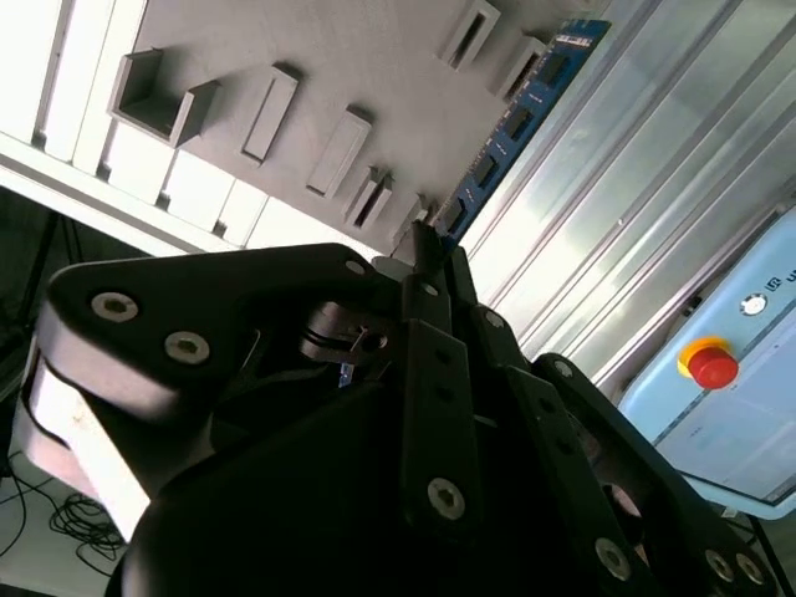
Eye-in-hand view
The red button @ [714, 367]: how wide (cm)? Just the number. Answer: 3.0
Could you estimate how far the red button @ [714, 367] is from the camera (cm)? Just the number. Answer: 33.5
